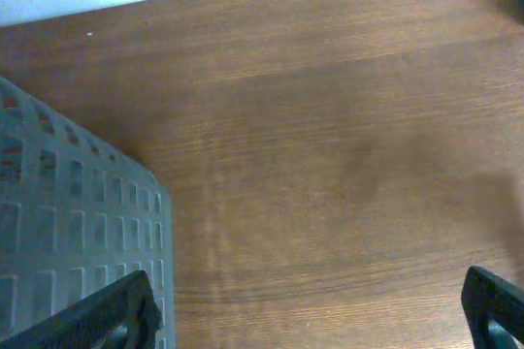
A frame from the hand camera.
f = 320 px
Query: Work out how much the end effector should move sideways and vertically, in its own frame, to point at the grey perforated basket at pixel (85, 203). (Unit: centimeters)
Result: 15.5cm left, then 4.1cm down
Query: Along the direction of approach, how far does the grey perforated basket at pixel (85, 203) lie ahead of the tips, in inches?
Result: 4.5in
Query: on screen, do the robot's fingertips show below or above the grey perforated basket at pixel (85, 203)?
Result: below
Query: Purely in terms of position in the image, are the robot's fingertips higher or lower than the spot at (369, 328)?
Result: higher
